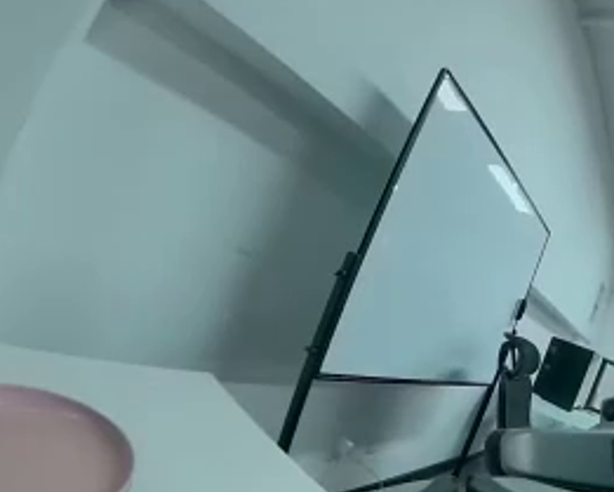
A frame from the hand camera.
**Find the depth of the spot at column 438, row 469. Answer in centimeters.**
Approx. 193.9 centimeters

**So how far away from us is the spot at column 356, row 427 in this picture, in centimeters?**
Approx. 146.2 centimeters

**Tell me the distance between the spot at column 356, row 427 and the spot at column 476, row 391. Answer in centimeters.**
Approx. 113.8 centimeters

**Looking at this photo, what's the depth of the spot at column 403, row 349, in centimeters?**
Approx. 107.9 centimeters

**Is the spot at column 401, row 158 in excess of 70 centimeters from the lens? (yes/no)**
Yes

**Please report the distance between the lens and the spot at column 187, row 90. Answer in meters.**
Approx. 0.919 meters

